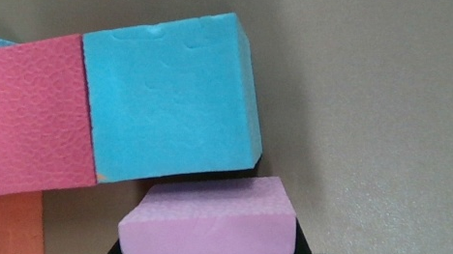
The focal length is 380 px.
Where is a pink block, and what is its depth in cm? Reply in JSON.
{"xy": [19, 109], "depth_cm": 14.8}
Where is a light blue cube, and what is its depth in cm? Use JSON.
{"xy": [174, 108], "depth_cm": 13.9}
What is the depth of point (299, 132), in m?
0.192
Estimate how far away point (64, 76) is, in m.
0.146
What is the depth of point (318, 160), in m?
0.190
